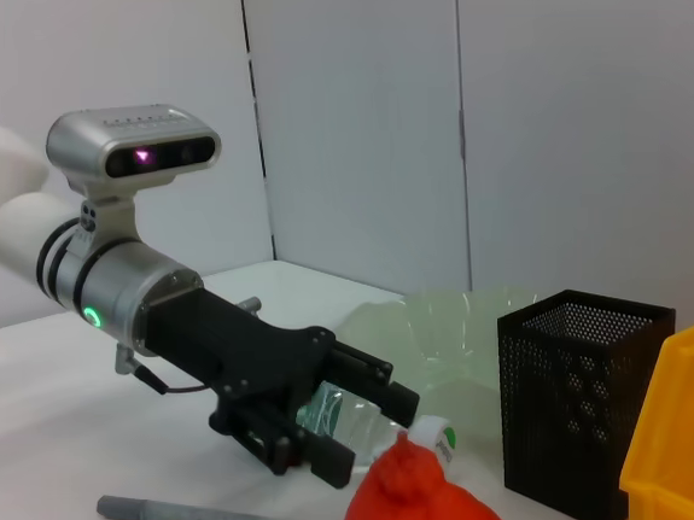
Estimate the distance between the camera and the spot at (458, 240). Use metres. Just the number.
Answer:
0.76
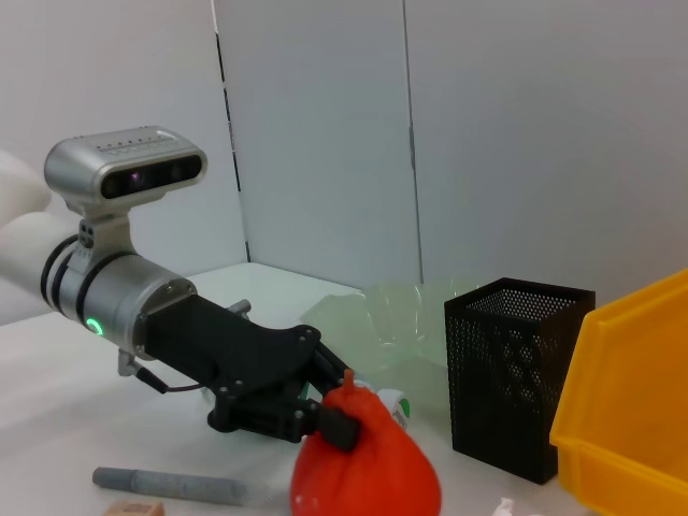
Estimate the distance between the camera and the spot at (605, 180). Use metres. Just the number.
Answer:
0.56
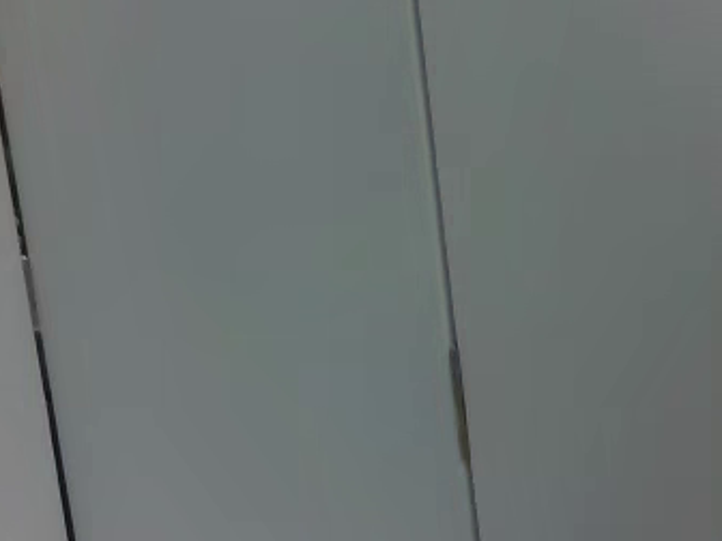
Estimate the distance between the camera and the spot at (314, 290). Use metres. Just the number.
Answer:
0.58
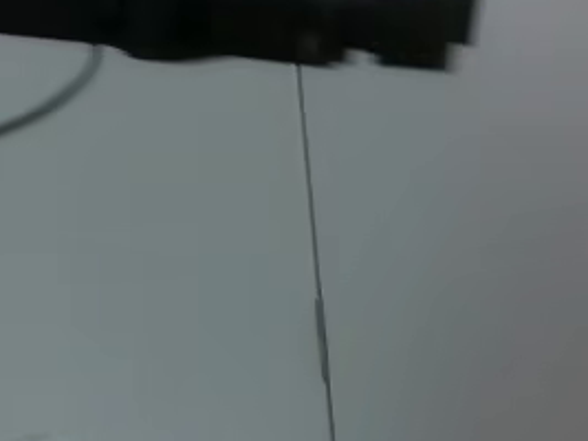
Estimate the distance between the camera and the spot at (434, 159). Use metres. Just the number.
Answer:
0.69
